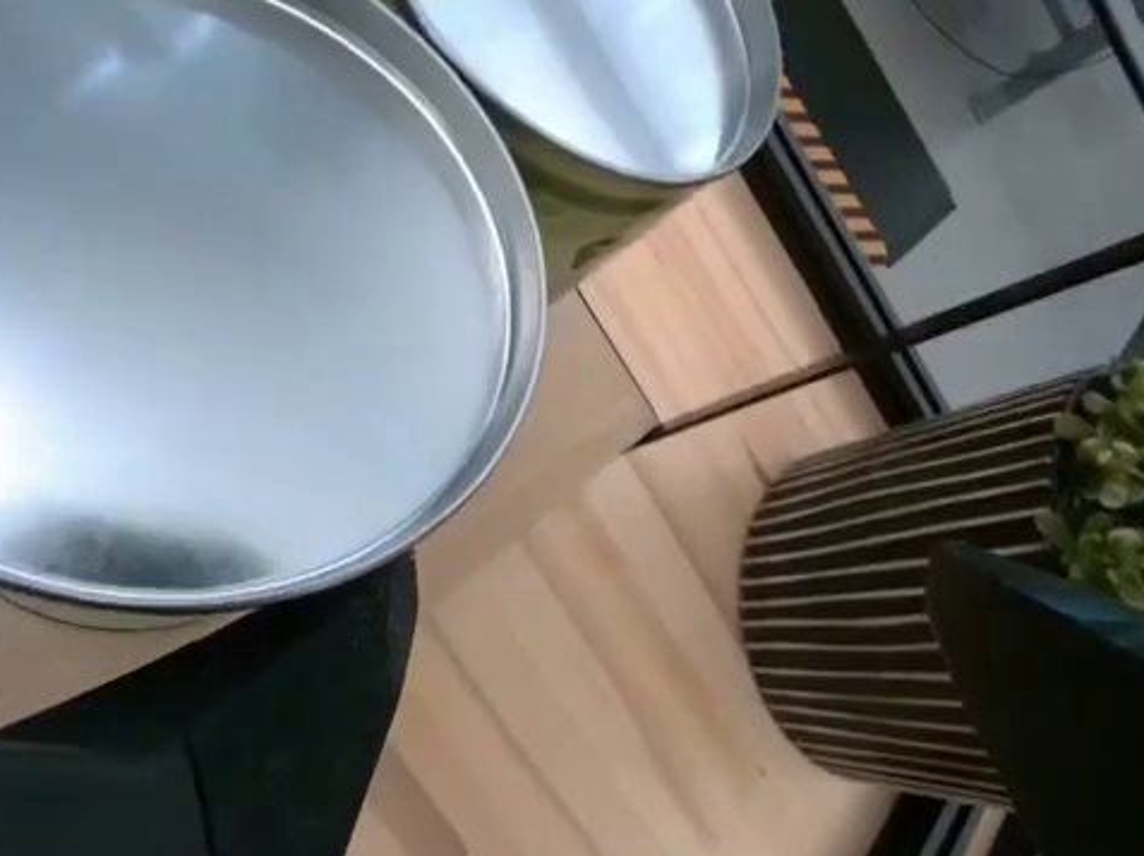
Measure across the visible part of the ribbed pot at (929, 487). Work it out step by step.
Real size ≈ 12.3 cm
Edge pixels: (862, 778), (924, 424)
Apparent size = √((924 - 862)² + (778 - 424)²) = 359 px
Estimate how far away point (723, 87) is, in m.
0.118
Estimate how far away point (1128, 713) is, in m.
0.071
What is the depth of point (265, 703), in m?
0.068
